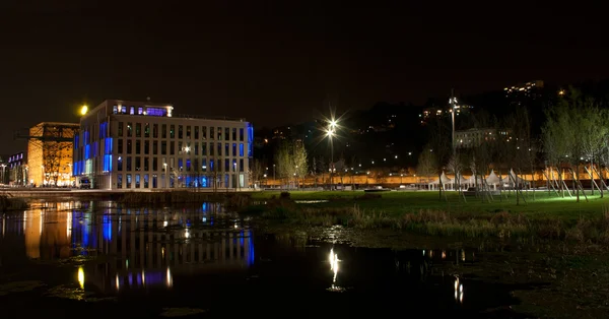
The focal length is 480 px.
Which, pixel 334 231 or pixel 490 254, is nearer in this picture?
pixel 490 254

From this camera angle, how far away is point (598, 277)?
1323 centimetres

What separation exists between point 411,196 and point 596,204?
838 inches

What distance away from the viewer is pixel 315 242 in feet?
73.0

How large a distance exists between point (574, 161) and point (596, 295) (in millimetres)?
33472

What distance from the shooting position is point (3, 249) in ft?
68.6

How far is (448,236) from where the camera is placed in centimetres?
2278

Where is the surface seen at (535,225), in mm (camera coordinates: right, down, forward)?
(10789, 3059, 22609)

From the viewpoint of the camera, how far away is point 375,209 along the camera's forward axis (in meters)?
34.4

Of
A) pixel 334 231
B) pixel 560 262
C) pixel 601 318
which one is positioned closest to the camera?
pixel 601 318

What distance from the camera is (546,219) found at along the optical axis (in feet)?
77.2

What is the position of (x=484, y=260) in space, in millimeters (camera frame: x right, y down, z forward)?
(6190, 3470, 16625)

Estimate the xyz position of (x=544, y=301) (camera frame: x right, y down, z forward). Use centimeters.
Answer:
(557, 329, 1123)

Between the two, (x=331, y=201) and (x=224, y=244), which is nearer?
(x=224, y=244)

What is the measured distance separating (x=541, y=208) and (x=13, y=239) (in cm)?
3056

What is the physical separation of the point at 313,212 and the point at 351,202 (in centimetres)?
1092

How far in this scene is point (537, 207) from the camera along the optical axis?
105 feet

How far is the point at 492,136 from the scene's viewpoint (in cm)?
6069

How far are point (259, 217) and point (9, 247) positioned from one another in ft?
55.8

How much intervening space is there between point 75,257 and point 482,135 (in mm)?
51731

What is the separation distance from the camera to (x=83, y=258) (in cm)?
1831

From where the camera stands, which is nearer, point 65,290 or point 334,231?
point 65,290

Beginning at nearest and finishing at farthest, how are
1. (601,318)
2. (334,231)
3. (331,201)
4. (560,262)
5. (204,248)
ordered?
1. (601,318)
2. (560,262)
3. (204,248)
4. (334,231)
5. (331,201)
